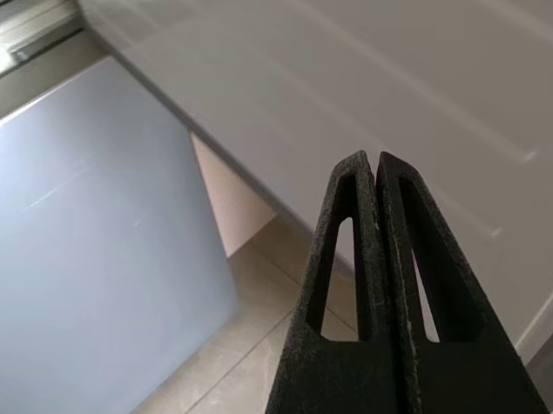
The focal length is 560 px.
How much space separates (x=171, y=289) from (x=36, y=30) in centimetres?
50.1

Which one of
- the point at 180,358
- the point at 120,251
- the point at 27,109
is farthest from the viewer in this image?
the point at 180,358

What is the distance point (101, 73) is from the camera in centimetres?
65.1

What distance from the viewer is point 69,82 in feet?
2.06

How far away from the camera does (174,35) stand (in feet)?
1.56

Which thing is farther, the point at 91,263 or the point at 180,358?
the point at 180,358

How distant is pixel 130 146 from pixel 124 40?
19.4 cm

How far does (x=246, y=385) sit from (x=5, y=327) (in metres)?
0.59

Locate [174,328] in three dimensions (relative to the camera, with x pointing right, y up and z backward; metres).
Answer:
(-0.187, -0.225, -1.093)

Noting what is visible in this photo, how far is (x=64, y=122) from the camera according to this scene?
2.133 feet

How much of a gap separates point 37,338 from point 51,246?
0.16 meters

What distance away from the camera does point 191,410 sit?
120.7cm

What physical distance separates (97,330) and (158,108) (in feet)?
1.25

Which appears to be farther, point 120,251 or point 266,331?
point 266,331

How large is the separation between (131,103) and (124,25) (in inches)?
6.53

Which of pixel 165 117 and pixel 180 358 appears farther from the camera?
pixel 180 358

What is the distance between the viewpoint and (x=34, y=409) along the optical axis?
0.90 m

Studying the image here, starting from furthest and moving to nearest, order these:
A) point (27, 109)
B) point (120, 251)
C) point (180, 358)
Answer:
point (180, 358) → point (120, 251) → point (27, 109)

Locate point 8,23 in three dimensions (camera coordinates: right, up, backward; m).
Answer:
(-0.281, 0.195, -0.617)

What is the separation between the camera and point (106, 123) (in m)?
0.70

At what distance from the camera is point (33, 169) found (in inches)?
25.86

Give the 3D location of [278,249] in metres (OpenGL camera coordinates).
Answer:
(0.008, -0.101, -1.407)

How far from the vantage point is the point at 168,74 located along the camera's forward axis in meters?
0.54
